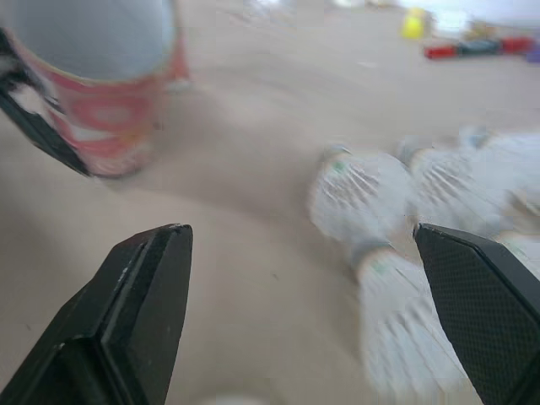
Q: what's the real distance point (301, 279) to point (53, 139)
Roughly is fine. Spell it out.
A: seven inches
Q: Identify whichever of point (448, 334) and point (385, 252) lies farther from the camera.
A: point (385, 252)
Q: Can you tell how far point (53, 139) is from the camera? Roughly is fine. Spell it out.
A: eight inches
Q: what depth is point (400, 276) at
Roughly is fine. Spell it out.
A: seven inches
